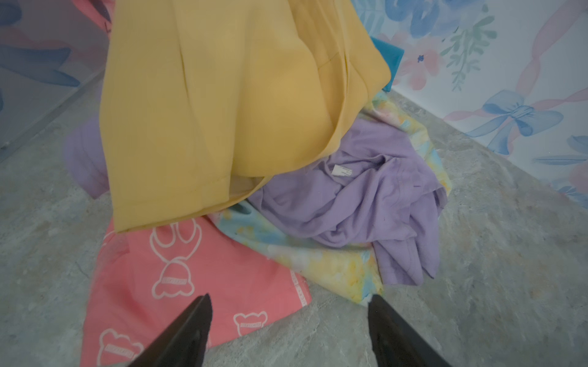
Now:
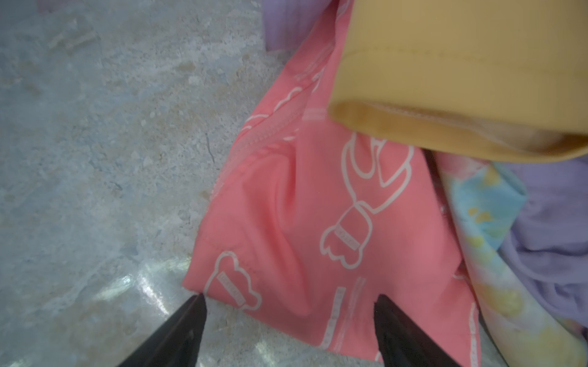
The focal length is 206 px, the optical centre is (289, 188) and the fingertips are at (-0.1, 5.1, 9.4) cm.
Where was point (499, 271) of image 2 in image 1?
[268, 250]
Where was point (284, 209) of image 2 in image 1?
[132, 286]
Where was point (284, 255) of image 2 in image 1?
[142, 311]
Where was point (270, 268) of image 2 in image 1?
[137, 324]
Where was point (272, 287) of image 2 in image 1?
[144, 334]
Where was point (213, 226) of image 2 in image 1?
[91, 320]
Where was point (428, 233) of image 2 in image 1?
[225, 251]
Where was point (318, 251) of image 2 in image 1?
[153, 298]
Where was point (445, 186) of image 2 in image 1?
[217, 227]
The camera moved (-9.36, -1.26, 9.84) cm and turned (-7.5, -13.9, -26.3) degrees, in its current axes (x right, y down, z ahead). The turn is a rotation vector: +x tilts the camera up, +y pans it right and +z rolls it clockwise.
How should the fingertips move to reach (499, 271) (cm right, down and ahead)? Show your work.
Same point in image 1: (268, 250)
Lens distortion: small
Corrected for the turn = (268, 250) rotated by (7.5, 13.9, 26.3) degrees = (298, 218)
Disparity in x = 298 − 499 = -201 px
Pixels from centre = 298 − 289 = 9 px
Depth = (focal length × move right − pixels from centre × move ahead) / disparity = (206 × (-9.36) − 9 × 9.84) / (-201) = (-1928.16 − 88.56) / (-201) = -2016.72 / (-201) = 10.0 cm
Right of the camera ≈ 10.2 cm
Down from the camera ≈ 3.8 cm
From the fingertips = (right, down, depth) − fingertips = (10.2, 3.8, 10.0) − (-0.1, 5.1, 9.4) = (10.3, -1.3, 0.6) cm
Between the fingers? no
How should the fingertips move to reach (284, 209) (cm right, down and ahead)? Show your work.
Same point in image 1: (132, 286)
Lens distortion: small
Corrected for the turn = (132, 286) rotated by (7.5, 13.9, 26.3) degrees = (186, 189)
Disparity in x = 186 − 284 = -98 px
Pixels from centre = 186 − 289 = -103 px
Depth = (focal length × move right − pixels from centre × move ahead) / disparity = (206 × (-9.36) − (-103) × 9.84) / (-98) = (-1928.16 − (-1013.52)) / (-98) = -914.64 / (-98) = 9.3 cm
Right of the camera = (x − centre x) × depth / focal length = (284 − 289) × 9.3 / 206 = -0.2 cm
Down from the camera = (y − centre y) × depth / focal length = (209 − 188) × 9.3 / 206 = 0.9 cm
From the fingertips = (right, down, depth) − fingertips = (-0.2, 0.9, 9.3) − (-0.1, 5.1, 9.4) = (-0.1, -4.2, -0.1) cm
Between the fingers? no
